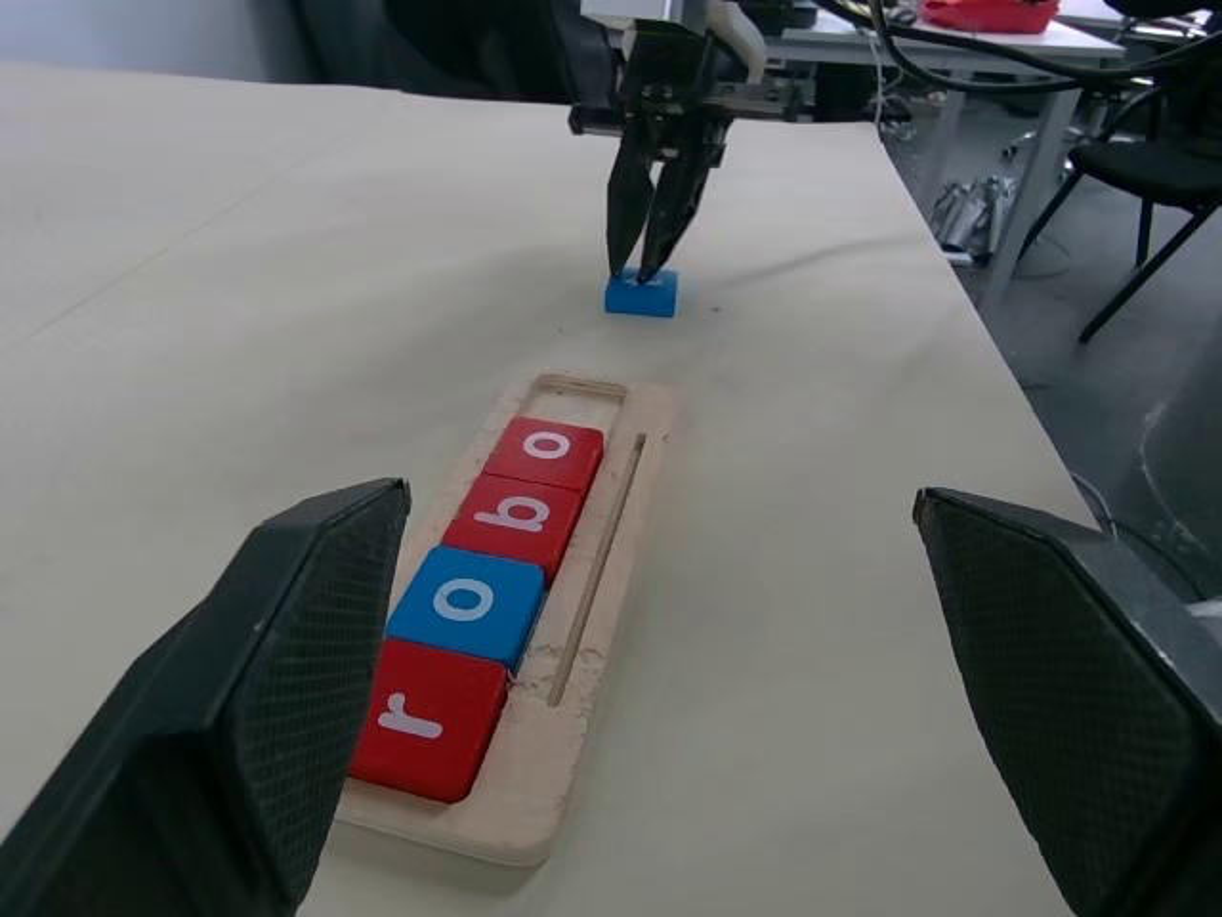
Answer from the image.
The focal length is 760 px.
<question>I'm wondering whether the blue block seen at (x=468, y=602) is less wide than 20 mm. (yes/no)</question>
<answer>No</answer>
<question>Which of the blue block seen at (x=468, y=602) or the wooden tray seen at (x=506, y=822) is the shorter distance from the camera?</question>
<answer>wooden tray</answer>
